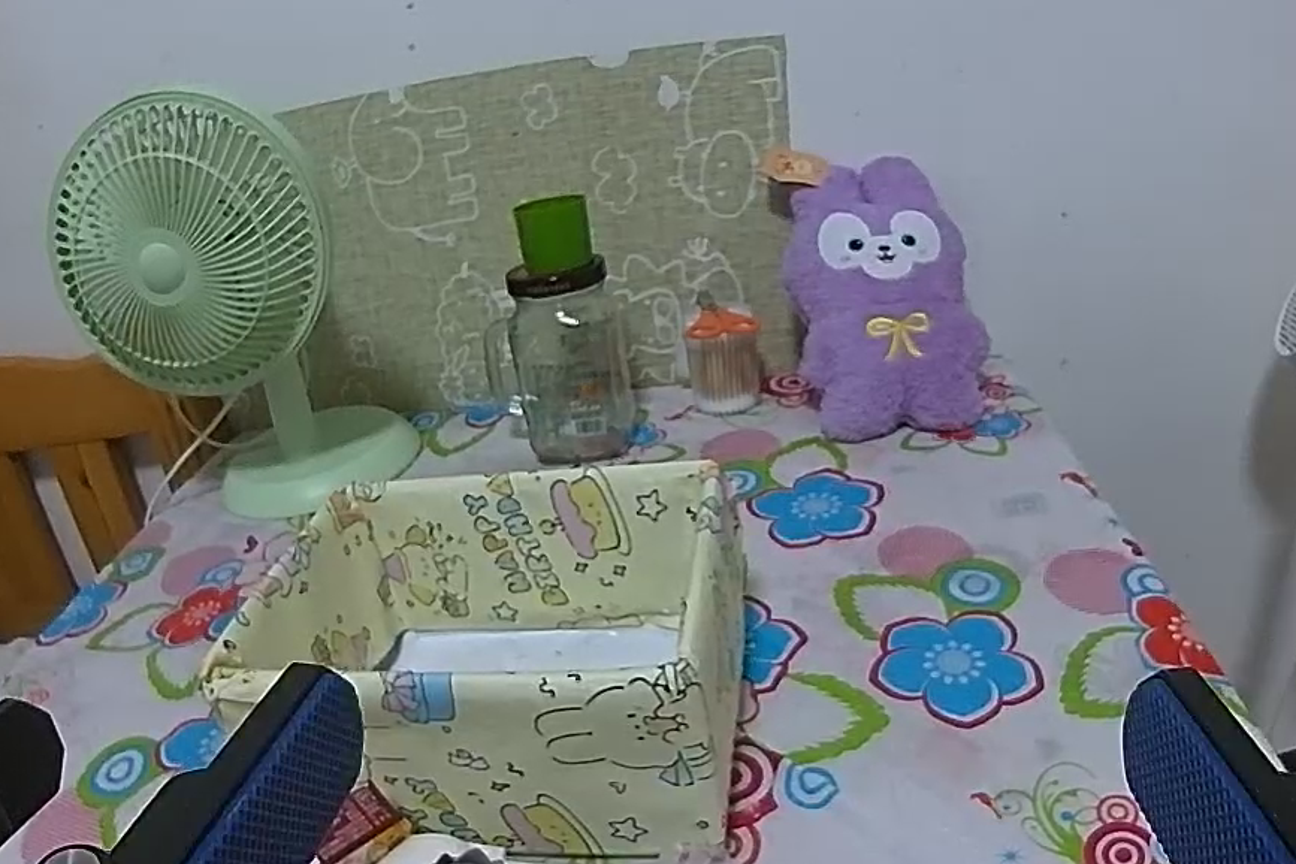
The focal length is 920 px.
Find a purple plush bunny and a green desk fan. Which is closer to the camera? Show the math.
Purple plush bunny: at (876, 254), depth ≈ 65.4 cm
Green desk fan: at (187, 220), depth ≈ 49.8 cm
Depths: 49.8 < 65.4
Answer: green desk fan
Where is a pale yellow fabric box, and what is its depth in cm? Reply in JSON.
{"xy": [577, 760], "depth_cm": 29.9}
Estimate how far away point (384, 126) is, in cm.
70.3
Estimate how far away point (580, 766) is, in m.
0.30
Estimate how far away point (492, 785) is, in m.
0.31
